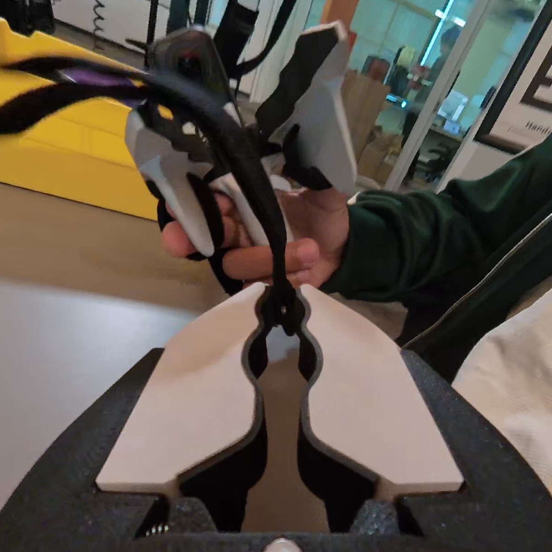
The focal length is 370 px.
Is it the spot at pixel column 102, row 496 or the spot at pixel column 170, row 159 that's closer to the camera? spot at pixel column 102, row 496
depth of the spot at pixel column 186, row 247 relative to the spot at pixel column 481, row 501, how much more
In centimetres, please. 14.6
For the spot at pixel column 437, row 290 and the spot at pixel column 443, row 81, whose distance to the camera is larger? spot at pixel column 443, row 81
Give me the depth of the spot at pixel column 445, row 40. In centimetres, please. 468.9
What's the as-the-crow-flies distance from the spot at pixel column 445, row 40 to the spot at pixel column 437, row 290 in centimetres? 548.2
